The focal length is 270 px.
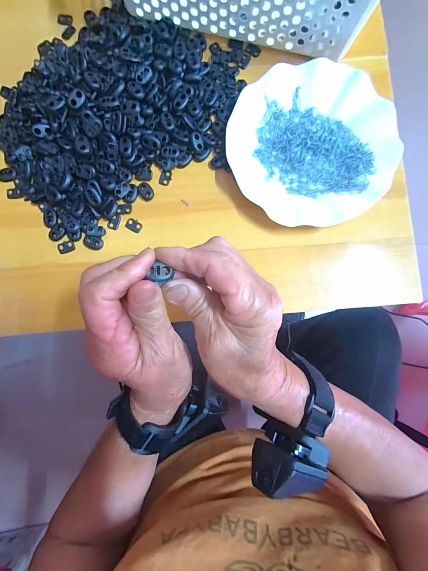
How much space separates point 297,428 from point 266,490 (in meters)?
0.047

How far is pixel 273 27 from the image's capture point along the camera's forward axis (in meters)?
0.301

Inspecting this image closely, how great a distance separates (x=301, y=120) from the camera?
0.312 meters

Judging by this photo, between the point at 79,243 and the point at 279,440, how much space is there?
11.04 inches

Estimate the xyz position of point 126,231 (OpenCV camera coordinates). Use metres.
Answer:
(-0.100, -0.061, 0.310)

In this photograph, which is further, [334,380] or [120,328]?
[334,380]

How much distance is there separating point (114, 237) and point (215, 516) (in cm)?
28.8

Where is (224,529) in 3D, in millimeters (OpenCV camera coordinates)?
(8, 196, 216)

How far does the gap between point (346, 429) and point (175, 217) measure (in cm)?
26.3

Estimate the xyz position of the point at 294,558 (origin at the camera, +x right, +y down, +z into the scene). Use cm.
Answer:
(6.0, 20.2, 20.0)

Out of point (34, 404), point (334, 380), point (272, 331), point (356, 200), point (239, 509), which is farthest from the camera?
point (34, 404)

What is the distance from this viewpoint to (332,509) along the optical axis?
248 millimetres

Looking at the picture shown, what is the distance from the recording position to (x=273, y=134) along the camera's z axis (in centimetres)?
31.1

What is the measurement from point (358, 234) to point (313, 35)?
0.737 ft

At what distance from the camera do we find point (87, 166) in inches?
11.51

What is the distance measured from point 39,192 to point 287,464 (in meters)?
0.350

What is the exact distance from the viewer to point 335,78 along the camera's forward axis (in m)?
0.303

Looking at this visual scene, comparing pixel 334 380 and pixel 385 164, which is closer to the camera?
pixel 385 164

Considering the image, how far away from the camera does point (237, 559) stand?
19.9cm

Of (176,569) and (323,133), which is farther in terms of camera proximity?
(323,133)

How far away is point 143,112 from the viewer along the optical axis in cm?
29.2

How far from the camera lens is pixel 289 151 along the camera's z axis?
0.304 metres

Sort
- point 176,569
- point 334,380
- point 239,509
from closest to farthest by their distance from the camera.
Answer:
point 176,569 < point 239,509 < point 334,380
